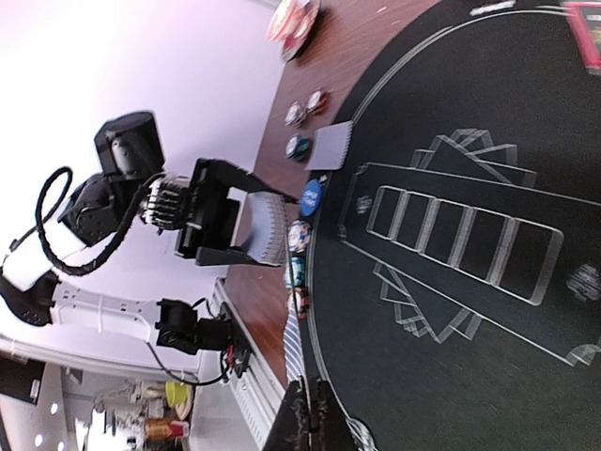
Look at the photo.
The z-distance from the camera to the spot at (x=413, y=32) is 29.1 cm.
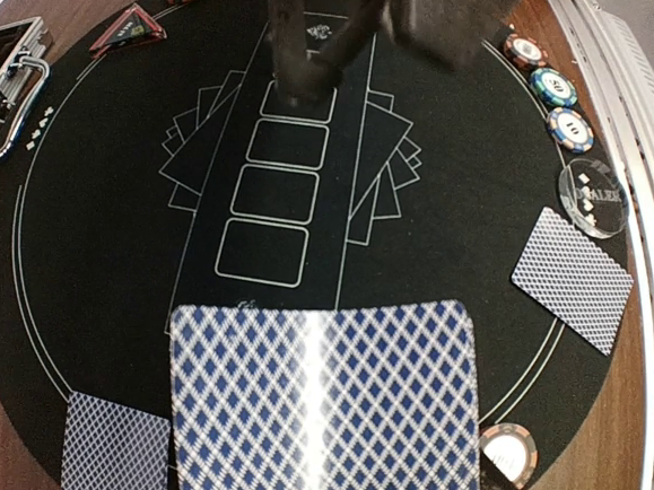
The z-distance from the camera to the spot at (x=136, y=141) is 22.4 cm.
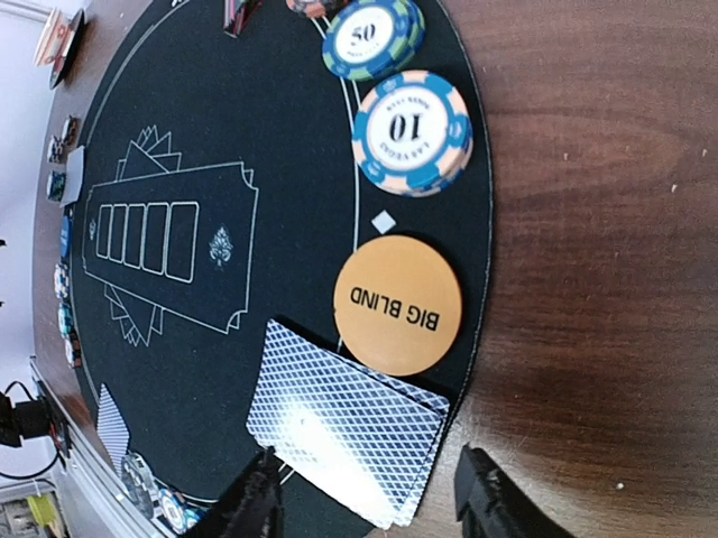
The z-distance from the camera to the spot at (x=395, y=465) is 13.0 cm.
